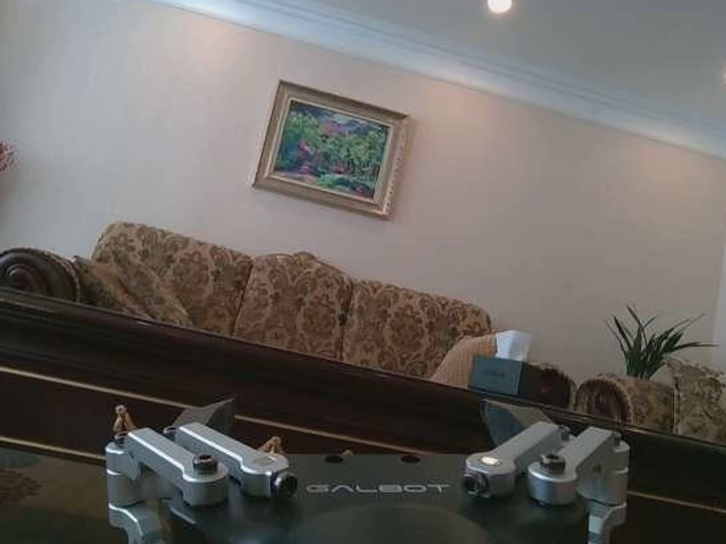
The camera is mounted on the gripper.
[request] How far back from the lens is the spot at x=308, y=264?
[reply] 264 cm, roughly.
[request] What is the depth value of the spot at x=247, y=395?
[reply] Its depth is about 71 cm.
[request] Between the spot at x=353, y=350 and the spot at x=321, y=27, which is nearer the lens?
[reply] Should be the spot at x=353, y=350.
